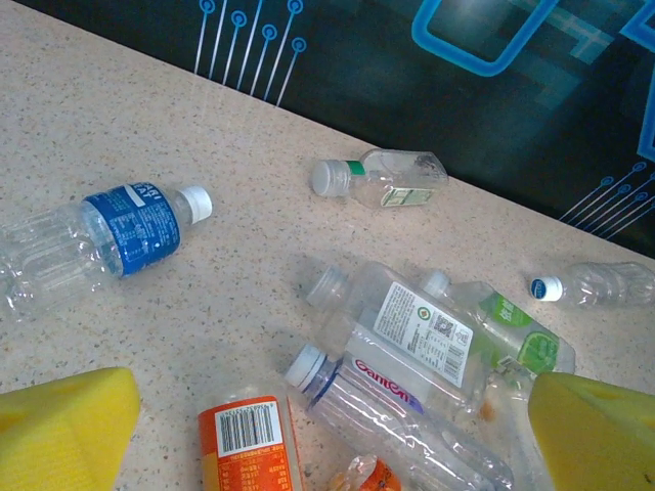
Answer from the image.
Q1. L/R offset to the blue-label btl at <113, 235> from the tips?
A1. 14.8 cm to the left.

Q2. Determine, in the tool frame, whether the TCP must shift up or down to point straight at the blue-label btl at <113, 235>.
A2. Move the gripper down.

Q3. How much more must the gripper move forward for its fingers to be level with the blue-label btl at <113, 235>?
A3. The blue-label btl at <113, 235> is 16.9 cm ahead.

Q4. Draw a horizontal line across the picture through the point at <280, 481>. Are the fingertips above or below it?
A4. The fingertips appear above the point at <280, 481> in the picture.

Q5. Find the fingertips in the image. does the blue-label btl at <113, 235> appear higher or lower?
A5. The blue-label btl at <113, 235> is higher in the image.

